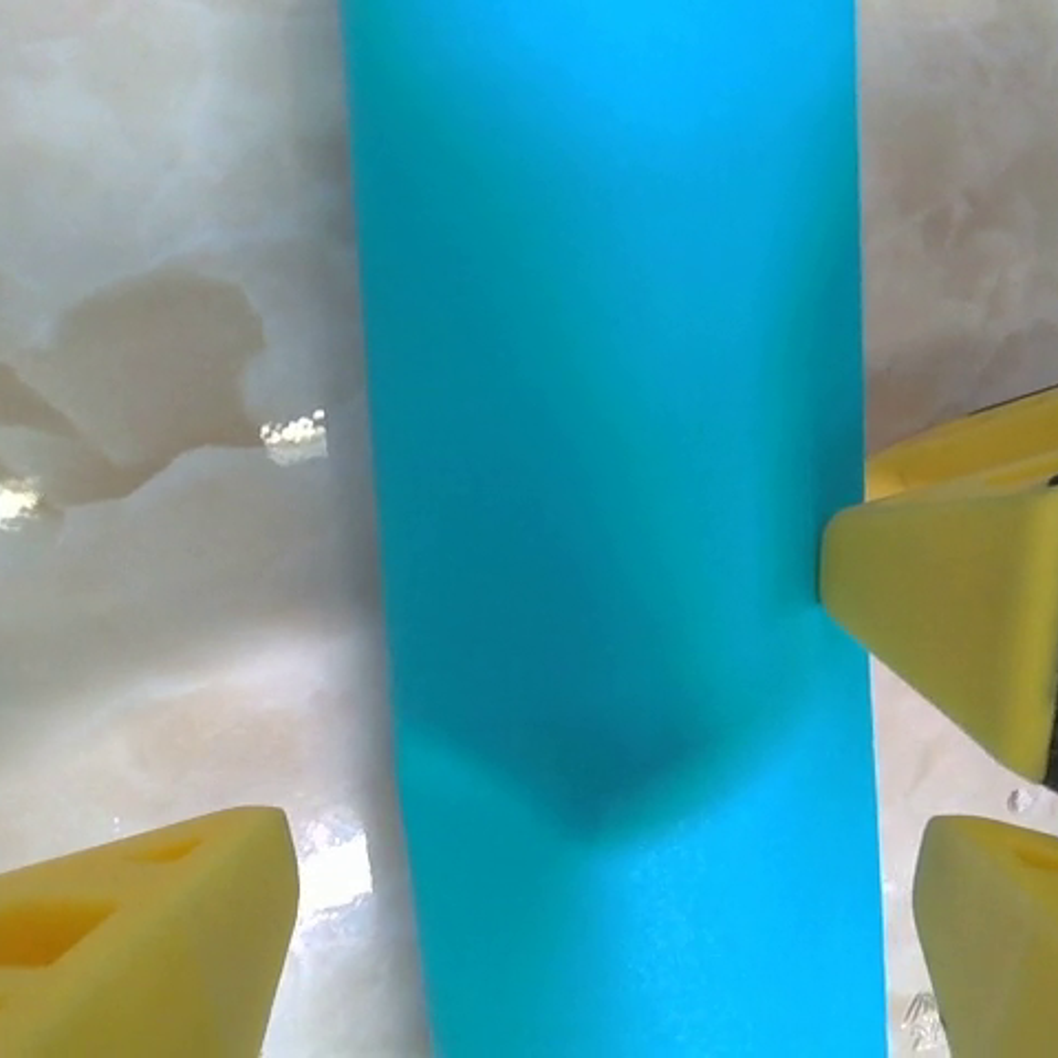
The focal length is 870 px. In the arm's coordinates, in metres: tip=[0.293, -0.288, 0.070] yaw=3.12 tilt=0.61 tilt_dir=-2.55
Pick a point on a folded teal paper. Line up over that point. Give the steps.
Folded teal paper: pixel (616, 441)
Where the gripper would land: (491, 755)
Gap right in the image ≈ 0.014 m
Gap up in the image ≈ 0.044 m
Image right, in the arm's axes = (cos(yaw), sin(yaw)) = (cos(3.12), sin(3.12)) = (-1.000, 0.022)
Image up, in the arm's axes = (-sin(yaw), cos(yaw)) = (-0.022, -1.000)
Move = gap right × image right + gap up × image up = 0.014 × (-1.000, 0.022) + 0.044 × (-0.022, -1.000) = (-0.015, -0.044) m
Target = tip + move = (0.293, -0.288) + (-0.015, -0.044) = (0.278, -0.332) m
Distance to move = √((-0.015)² + (-0.044)²) = 0.046 m
Lined up before moving (within 0.02 m)? 0.046 ≥ 0.02, so no
